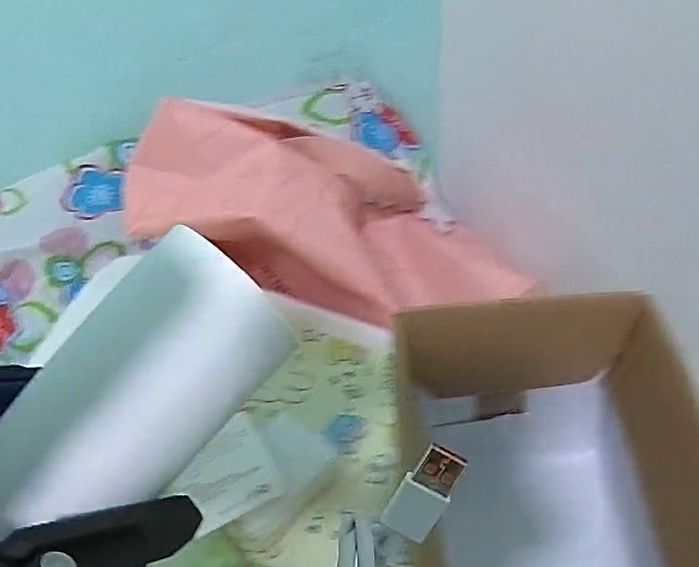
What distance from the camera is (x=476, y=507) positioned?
399 millimetres

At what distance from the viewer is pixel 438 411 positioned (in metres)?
0.425

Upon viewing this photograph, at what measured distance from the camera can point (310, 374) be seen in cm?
45.0

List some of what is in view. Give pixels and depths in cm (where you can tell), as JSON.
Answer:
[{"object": "open cardboard box", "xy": [664, 463]}, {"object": "USB-A plug", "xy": [429, 493], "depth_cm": 13.1}]

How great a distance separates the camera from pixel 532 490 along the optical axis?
409 millimetres

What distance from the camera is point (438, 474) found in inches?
5.39

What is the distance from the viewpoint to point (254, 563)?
0.356 metres

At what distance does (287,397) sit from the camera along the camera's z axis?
434 millimetres
